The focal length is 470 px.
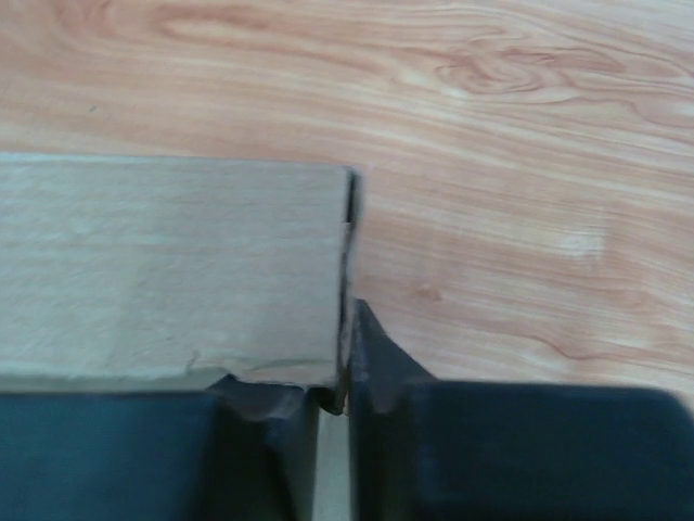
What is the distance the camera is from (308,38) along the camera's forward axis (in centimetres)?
20.5

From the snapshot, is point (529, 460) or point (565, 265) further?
point (565, 265)

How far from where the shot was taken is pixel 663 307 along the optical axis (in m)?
0.189

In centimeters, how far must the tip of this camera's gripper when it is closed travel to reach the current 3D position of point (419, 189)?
7.7

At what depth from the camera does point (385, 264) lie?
189mm

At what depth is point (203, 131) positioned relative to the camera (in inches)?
7.74

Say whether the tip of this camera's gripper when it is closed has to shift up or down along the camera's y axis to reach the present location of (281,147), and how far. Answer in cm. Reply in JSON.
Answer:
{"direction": "up", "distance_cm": 6.5}

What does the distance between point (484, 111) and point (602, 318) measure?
9.8 centimetres

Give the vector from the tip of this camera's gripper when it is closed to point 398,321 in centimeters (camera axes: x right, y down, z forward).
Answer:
(3.1, 0.7, 3.6)

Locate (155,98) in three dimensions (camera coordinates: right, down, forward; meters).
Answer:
(-0.083, -0.071, 0.199)

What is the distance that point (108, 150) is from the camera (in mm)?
194

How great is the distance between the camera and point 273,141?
19.7 centimetres

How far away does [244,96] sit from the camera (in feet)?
0.656

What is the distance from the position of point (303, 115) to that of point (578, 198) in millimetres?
121

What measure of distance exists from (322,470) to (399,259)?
0.086m

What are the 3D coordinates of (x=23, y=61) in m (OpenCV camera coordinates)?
(-0.144, -0.089, 0.200)

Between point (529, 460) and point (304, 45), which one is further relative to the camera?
point (304, 45)

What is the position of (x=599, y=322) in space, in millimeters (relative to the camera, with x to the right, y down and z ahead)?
(100, 25, 187)

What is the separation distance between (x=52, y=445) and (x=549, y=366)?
0.184m

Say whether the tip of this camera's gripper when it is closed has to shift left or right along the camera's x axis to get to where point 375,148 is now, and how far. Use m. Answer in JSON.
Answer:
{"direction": "right", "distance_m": 0.023}

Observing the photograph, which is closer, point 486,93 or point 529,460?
point 529,460

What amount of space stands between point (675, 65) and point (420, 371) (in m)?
0.207

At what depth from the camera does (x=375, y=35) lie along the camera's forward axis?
0.678 feet

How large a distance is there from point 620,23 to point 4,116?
276 millimetres

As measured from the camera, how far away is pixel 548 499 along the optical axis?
0.030m
